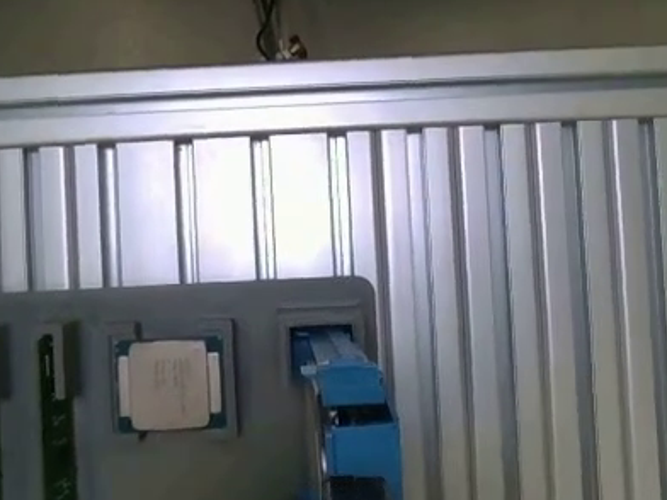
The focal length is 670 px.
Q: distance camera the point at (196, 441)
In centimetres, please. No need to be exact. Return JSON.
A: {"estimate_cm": 33}
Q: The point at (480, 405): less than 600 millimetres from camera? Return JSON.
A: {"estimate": true}
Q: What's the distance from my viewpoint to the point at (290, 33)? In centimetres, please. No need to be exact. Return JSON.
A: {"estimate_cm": 118}
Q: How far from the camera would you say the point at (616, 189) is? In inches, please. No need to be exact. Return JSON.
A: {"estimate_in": 14}
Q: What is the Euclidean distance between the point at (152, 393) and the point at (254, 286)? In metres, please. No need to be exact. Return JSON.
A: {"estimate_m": 0.07}
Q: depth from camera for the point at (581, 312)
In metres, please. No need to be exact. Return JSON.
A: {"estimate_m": 0.35}
